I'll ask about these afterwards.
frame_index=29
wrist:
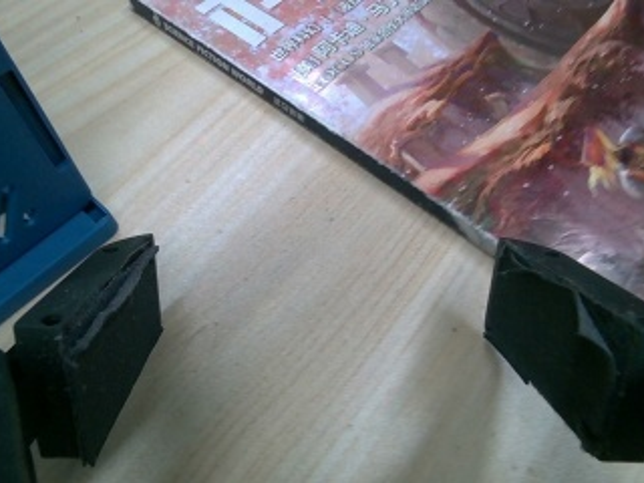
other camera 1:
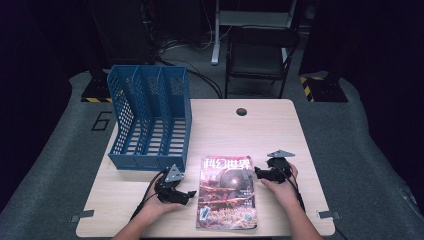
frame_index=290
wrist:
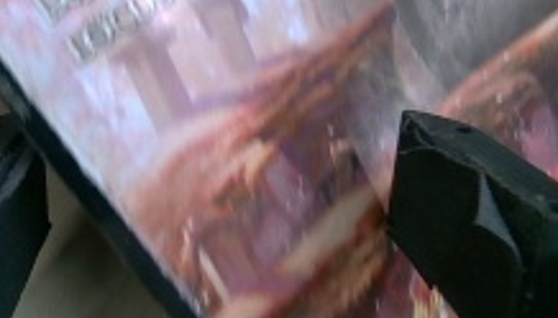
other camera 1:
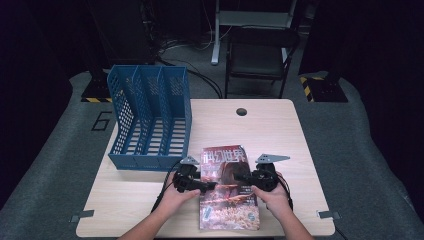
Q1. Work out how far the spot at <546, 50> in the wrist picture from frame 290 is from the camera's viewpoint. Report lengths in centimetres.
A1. 13.3 centimeters.

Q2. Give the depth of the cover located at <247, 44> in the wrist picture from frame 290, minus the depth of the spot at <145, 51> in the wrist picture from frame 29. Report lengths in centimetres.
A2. -6.0 centimeters.

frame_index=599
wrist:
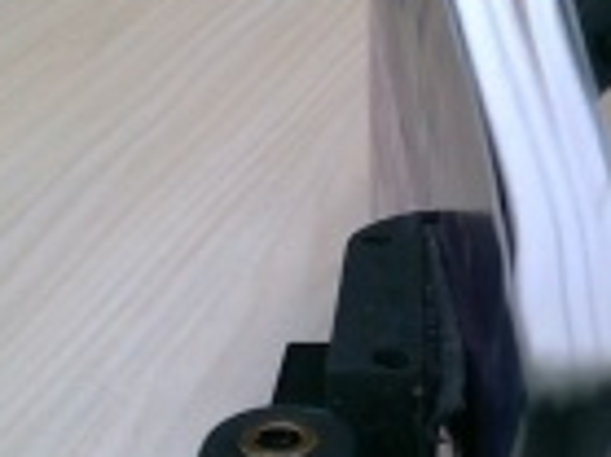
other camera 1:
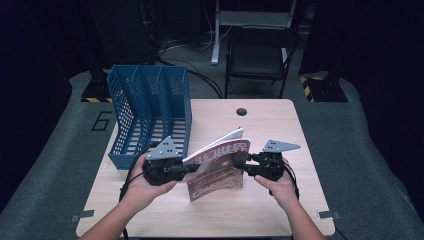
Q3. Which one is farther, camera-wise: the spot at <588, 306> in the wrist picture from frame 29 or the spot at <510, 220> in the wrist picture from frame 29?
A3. The spot at <510, 220> in the wrist picture from frame 29.

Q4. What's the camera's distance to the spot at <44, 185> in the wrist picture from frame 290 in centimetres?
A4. 8.5 centimeters.

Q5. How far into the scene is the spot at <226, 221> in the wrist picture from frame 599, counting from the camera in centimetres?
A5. 40.7 centimeters.

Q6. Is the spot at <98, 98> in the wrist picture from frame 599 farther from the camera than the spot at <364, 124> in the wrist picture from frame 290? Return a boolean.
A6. True

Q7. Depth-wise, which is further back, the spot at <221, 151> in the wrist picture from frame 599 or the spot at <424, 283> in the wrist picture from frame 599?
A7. The spot at <221, 151> in the wrist picture from frame 599.

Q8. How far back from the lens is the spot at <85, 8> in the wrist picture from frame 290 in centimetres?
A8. 6.8 centimeters.

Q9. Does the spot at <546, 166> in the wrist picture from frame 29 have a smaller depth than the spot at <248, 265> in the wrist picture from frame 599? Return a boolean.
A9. True

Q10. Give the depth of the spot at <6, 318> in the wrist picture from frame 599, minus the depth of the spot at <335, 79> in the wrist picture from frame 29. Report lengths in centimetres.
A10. 24.4 centimeters.

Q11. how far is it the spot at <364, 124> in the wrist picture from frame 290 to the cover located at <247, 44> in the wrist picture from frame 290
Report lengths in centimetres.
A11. 2.6 centimeters.

